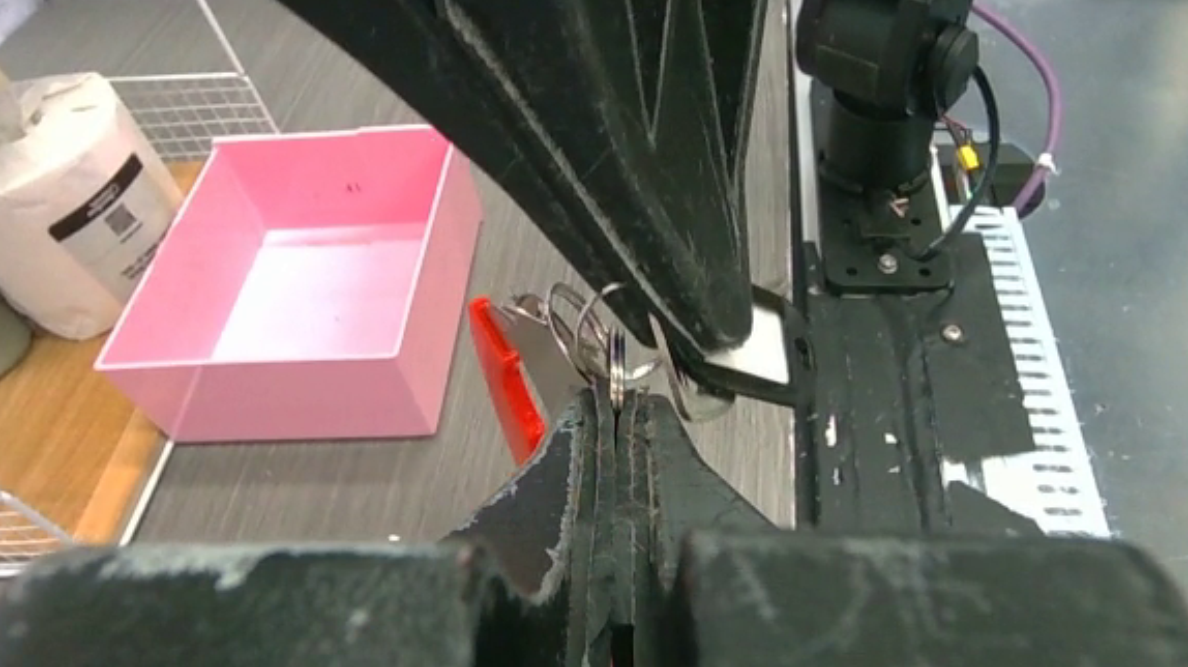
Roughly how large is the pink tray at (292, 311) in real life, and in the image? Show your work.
Actual size ≈ 16.7 cm
Edges: (140, 287), (467, 280)
Apparent size = √((467 − 140)² + (287 − 280)²) = 327 px
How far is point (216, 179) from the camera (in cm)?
47.6
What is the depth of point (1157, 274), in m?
0.449
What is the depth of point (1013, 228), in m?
0.481
